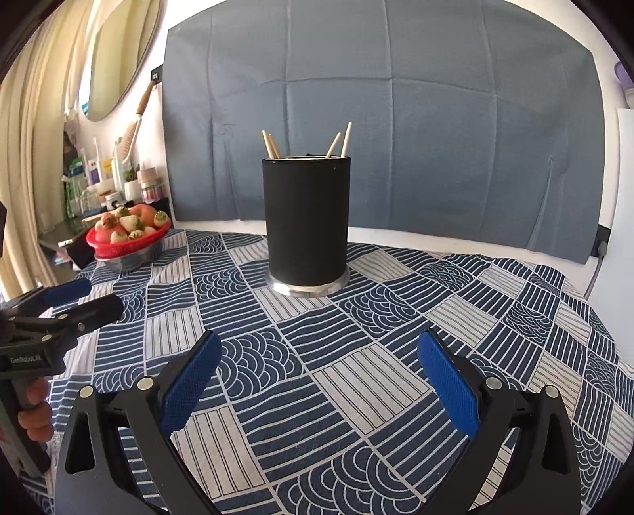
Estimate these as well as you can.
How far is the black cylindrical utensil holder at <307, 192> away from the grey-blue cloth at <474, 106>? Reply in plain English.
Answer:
That's roughly 37.8 cm.
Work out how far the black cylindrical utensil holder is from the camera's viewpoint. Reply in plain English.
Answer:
I'd say 24.5 cm.
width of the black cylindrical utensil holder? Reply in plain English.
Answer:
About 9.6 cm across.
